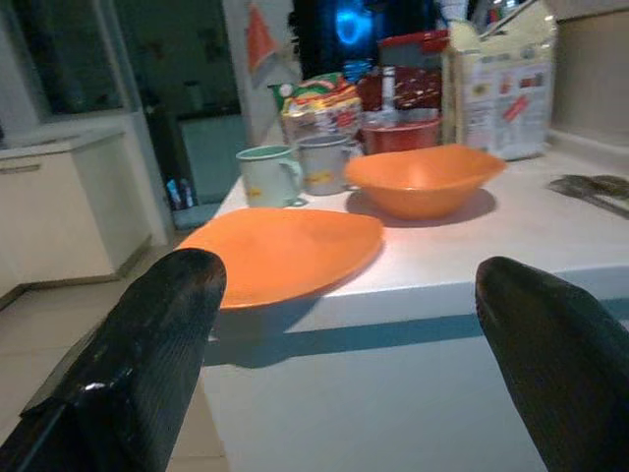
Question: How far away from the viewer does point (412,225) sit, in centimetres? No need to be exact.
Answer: 47 centimetres

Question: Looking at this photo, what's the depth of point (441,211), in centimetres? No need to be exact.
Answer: 46 centimetres

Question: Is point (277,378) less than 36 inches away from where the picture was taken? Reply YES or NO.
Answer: YES

